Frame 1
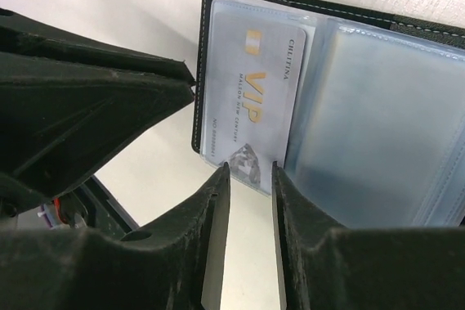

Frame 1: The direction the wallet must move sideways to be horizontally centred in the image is left.
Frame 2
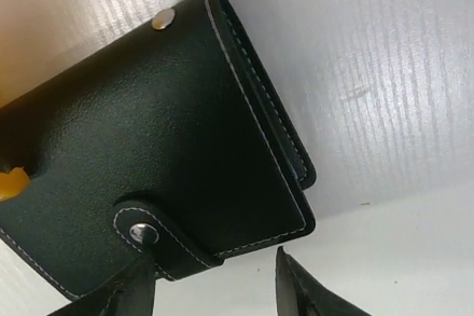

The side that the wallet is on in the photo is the left.
